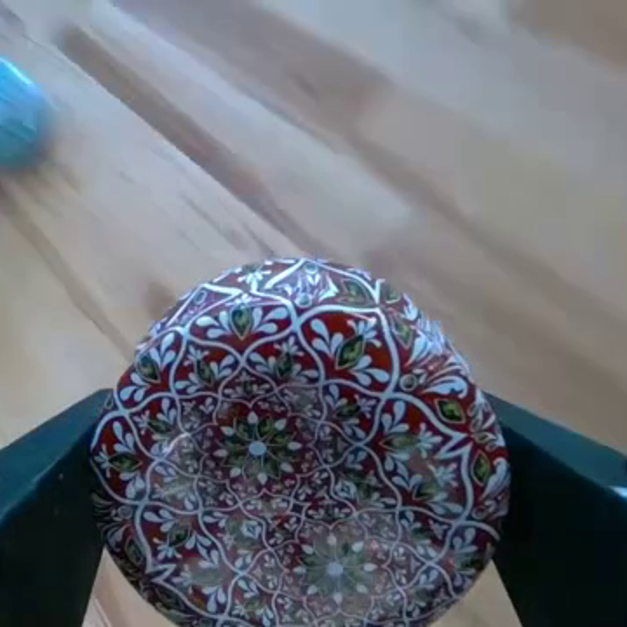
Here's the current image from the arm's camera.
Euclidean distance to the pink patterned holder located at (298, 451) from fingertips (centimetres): 3
